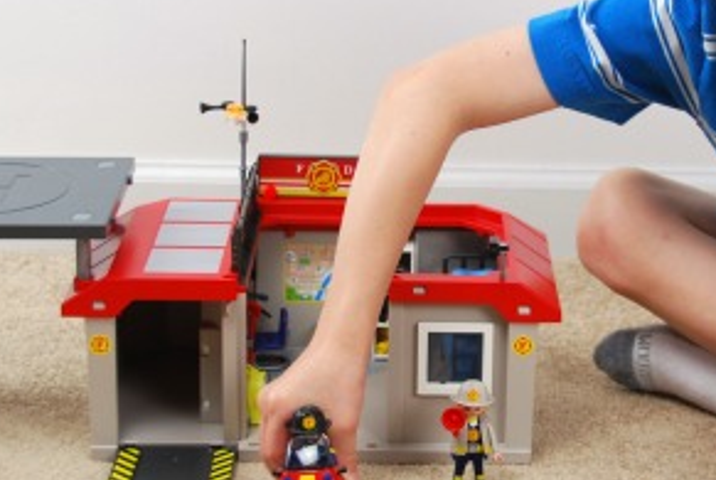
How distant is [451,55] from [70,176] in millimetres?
308

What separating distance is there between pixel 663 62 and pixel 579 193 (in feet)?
1.60

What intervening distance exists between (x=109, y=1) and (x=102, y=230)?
0.42 m

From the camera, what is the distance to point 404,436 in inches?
44.6

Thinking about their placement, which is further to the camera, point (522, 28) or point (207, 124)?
point (207, 124)

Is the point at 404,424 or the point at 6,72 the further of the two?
the point at 6,72

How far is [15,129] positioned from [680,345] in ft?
2.11

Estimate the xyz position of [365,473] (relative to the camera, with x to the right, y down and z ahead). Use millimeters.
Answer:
(6, 158, 1108)

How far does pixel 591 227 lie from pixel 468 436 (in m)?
0.23

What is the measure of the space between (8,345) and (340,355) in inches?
16.0

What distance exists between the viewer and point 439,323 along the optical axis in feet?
3.62

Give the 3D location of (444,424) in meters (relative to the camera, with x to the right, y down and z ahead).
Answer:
(0.06, 0.12, 1.08)

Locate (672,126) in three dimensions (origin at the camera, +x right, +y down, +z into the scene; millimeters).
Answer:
(294, -105, 1489)

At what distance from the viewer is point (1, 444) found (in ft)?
3.75

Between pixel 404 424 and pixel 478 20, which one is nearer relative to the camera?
pixel 404 424

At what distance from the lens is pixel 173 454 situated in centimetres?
111

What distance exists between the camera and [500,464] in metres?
1.12

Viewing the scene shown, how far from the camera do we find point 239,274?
1.11 metres

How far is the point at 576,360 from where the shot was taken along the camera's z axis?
129cm

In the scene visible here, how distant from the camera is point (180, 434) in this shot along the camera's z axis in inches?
44.7

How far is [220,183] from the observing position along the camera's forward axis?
1491 millimetres
